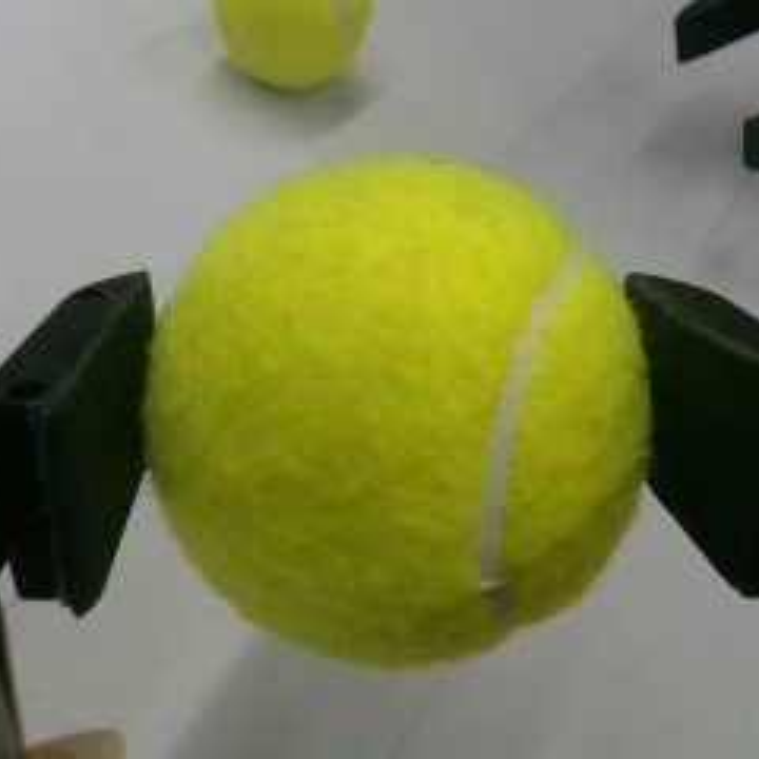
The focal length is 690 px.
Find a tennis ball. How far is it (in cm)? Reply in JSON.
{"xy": [400, 387], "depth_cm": 7.6}
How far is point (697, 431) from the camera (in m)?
0.092
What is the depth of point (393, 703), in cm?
16.5
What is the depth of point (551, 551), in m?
0.081
